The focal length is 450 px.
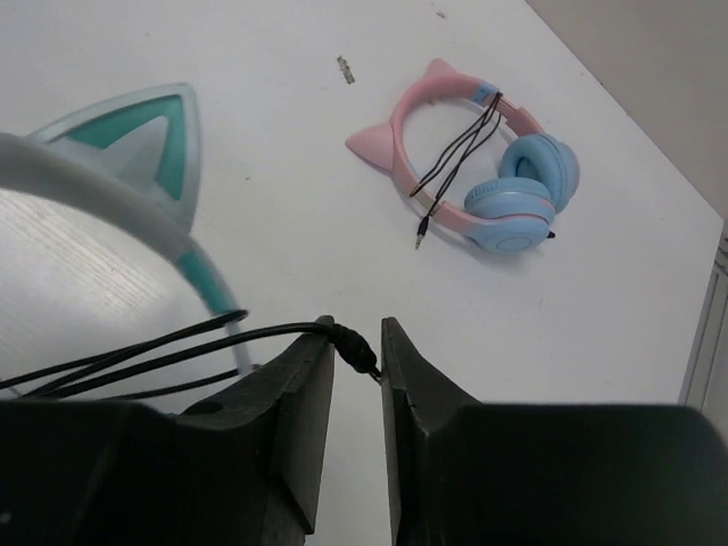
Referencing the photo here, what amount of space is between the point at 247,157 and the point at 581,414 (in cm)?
38.8

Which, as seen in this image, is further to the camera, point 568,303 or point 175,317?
point 568,303

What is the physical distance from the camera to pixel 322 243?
0.395 metres

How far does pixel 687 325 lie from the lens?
1.927 feet

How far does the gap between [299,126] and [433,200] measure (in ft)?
0.465

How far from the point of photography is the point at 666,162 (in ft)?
2.144

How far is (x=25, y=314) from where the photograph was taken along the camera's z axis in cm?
29.4

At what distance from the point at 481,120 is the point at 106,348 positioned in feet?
1.418

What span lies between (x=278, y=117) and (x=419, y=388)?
370mm

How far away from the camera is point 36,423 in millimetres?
33

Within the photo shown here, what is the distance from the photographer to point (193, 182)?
0.146 metres

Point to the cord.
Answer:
(286, 331)

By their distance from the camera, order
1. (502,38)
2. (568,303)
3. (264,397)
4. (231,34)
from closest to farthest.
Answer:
(264,397) < (231,34) < (568,303) < (502,38)

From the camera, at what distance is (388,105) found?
462 millimetres

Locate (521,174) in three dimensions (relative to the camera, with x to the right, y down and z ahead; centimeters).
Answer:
(15.8, -10.2, 47.8)

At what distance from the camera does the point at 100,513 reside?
4.0cm

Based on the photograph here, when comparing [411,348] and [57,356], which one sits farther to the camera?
[57,356]

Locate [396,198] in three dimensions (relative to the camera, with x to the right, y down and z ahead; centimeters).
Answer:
(2.2, -7.0, 43.9)
